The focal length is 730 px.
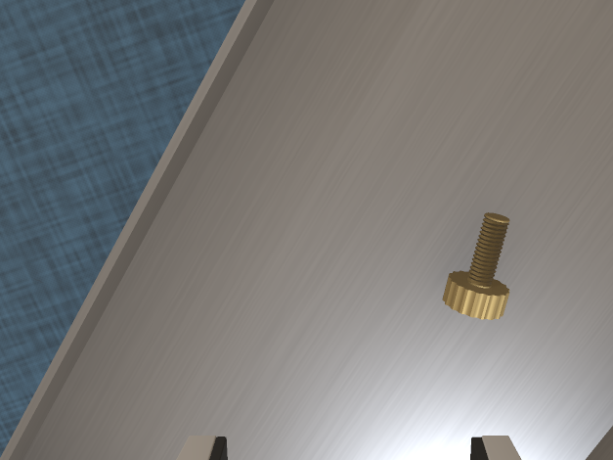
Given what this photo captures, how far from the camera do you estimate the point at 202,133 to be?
22.1 cm

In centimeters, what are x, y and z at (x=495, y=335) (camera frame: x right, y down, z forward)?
(6.2, 3.4, 23.6)

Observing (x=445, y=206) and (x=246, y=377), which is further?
(x=246, y=377)

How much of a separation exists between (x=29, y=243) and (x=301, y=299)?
0.089 m

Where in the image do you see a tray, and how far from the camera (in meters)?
(388, 197), 0.224 meters

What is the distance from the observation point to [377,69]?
213 mm

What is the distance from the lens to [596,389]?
240 mm

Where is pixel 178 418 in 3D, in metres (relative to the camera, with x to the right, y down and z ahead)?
(-0.043, 0.064, 0.250)

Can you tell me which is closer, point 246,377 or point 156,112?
point 156,112

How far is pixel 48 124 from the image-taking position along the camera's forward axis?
22.6cm

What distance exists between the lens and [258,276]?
9.20 inches

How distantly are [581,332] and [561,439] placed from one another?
40mm

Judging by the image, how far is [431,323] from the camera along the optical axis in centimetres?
23.5

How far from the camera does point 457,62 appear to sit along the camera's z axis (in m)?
0.211

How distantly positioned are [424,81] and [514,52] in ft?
0.090

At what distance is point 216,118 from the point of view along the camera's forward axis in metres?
0.220

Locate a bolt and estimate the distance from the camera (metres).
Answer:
(478, 281), 0.217 metres

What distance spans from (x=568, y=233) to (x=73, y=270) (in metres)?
0.158
